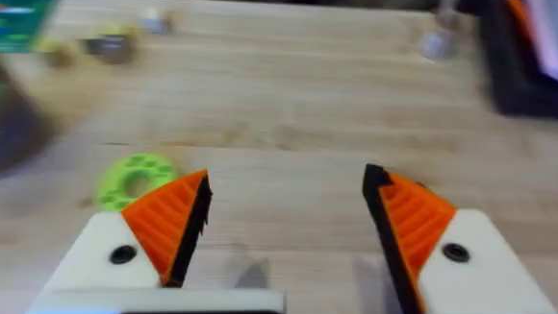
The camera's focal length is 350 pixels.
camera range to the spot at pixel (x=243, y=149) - 0.48 m
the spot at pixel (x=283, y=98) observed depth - 0.52 m
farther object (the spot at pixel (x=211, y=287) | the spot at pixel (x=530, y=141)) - the spot at pixel (x=530, y=141)
